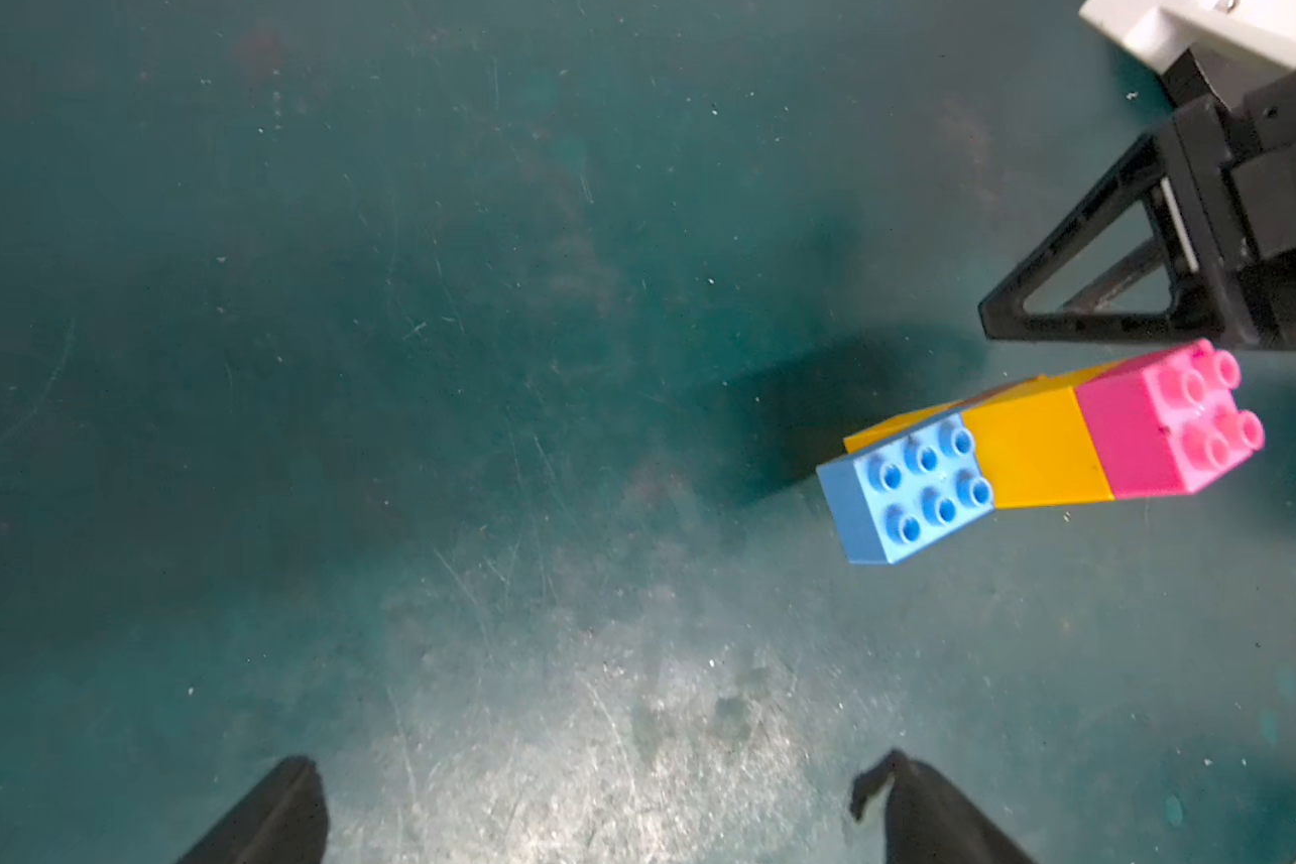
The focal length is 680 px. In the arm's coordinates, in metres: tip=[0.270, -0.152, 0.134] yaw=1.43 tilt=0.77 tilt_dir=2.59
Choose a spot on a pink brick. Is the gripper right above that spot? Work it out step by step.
Pink brick: pixel (1172, 432)
Going straight down, the gripper lands at: (460, 688)
Gap right in the image ≈ 0.155 m
Gap up in the image ≈ 0.062 m
Image right, in the arm's axes = (cos(yaw), sin(yaw)) = (cos(1.43), sin(1.43)) = (0.140, 0.990)
Image up, in the arm's axes = (-sin(yaw), cos(yaw)) = (-0.990, 0.140)
Move = gap right × image right + gap up × image up = 0.155 × (0.140, 0.990) + 0.062 × (-0.990, 0.140) = (-0.040, 0.162) m
New position = tip + move = (0.270, -0.152) + (-0.040, 0.162) = (0.230, 0.010) m
Distance to move = √((-0.040)² + 0.162²) = 0.167 m
Lined up (within 0.02 m)? 0.167 ≥ 0.02, so no
